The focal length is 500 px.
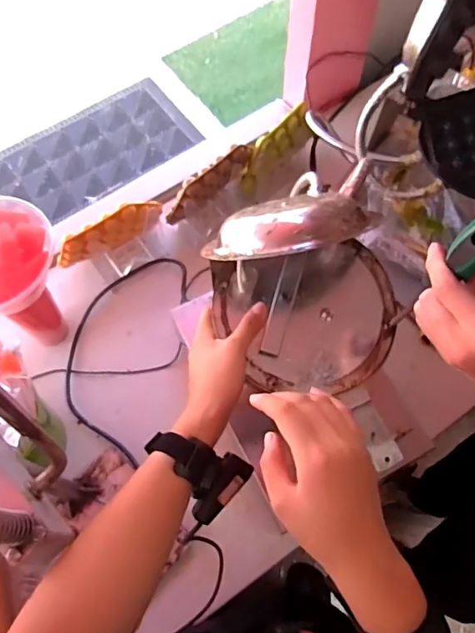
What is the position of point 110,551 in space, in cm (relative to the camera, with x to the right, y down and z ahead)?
(-9.9, 18.5, 38.2)

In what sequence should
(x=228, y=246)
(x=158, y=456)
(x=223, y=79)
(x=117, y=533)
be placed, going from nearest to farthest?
1. (x=117, y=533)
2. (x=158, y=456)
3. (x=228, y=246)
4. (x=223, y=79)

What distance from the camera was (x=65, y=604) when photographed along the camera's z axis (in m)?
0.354

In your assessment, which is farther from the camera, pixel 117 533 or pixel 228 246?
pixel 228 246

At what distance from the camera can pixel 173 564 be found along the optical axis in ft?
2.097

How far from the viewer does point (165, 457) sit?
0.432 metres

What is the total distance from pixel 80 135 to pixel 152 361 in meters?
1.843

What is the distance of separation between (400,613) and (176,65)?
261.7 centimetres

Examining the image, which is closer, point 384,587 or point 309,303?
point 384,587

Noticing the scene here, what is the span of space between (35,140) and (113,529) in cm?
227.6

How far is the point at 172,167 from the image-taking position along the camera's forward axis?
3.099 feet

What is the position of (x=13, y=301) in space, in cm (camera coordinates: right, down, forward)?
(-26.3, -1.6, 59.1)

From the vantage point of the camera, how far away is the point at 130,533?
39.3cm

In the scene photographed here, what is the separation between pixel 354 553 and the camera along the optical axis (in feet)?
1.140

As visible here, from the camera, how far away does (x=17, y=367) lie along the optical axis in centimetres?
53.7

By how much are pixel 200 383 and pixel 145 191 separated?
0.535 metres

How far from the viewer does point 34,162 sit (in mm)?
2210

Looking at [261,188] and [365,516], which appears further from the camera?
[261,188]

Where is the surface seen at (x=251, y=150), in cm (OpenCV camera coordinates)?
(2.2, -25.9, 81.1)

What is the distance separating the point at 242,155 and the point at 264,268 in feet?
1.028

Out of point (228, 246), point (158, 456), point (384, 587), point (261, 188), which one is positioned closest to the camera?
point (384, 587)

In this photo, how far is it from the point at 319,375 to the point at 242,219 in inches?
6.96

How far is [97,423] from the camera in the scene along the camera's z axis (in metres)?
0.745
